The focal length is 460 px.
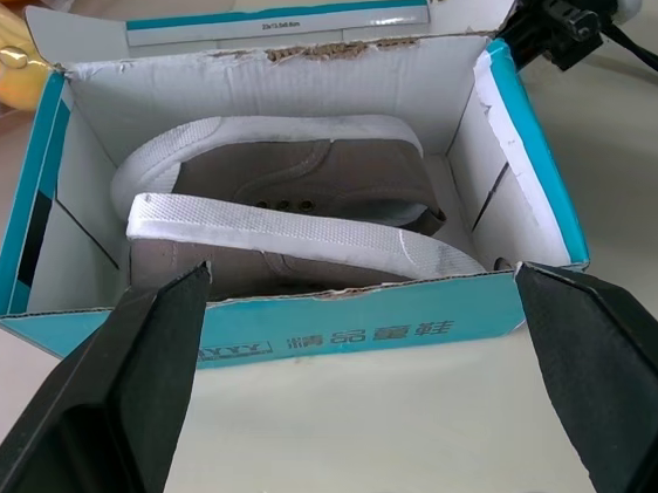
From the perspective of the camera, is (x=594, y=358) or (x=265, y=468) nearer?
(x=594, y=358)

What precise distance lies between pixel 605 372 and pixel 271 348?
0.151 m

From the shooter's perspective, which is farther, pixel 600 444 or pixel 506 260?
pixel 506 260

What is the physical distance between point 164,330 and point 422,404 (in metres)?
0.165

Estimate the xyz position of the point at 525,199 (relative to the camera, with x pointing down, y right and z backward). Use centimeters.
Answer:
(-1.9, 7.9, -18.6)

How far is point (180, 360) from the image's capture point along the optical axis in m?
0.084

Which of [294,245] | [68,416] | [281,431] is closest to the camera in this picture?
[68,416]

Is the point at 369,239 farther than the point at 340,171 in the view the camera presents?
No

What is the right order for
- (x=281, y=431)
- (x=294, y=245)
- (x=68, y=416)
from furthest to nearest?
(x=281, y=431) → (x=294, y=245) → (x=68, y=416)

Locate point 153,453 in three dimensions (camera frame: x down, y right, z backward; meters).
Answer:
(0.032, -0.027, -0.070)

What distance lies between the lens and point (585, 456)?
77 millimetres

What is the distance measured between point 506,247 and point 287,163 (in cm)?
10.6

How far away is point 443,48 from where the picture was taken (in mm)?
209

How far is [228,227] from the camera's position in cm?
16.7

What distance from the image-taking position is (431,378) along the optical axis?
218 mm

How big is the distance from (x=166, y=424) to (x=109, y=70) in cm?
17.7

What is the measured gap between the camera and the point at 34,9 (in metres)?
0.201

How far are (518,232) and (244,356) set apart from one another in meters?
0.132

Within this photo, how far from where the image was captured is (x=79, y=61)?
21.7 cm

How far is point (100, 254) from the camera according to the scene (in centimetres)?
21.8

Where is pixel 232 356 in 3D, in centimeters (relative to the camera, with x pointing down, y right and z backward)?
(5.0, -4.4, -20.8)

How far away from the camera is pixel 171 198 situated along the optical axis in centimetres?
17.1

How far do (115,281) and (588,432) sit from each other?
0.216 m
